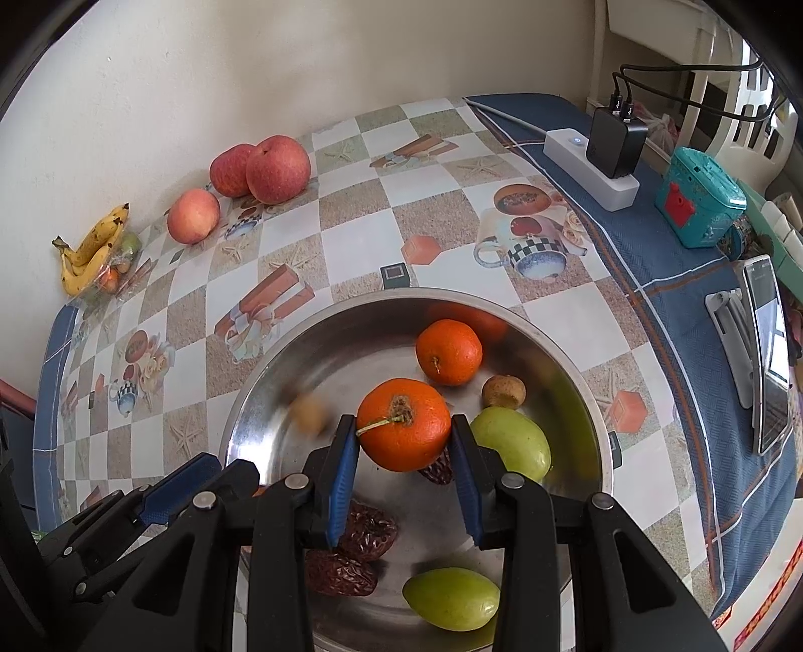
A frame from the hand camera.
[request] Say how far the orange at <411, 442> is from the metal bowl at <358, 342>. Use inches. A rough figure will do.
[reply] 5
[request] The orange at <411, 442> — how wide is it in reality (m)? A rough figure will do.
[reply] 0.03
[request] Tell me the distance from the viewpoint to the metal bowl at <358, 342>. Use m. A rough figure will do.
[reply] 0.21
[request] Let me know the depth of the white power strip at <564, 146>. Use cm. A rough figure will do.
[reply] 25
